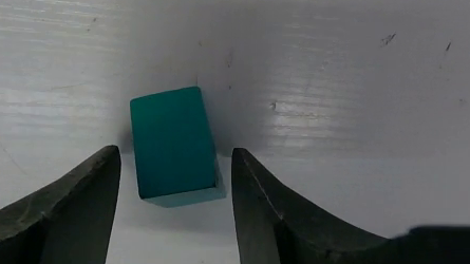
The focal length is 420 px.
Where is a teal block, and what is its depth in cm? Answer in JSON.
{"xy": [174, 151], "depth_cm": 13.7}
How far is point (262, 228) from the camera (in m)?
0.087
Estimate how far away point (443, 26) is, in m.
0.133
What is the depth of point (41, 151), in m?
0.158
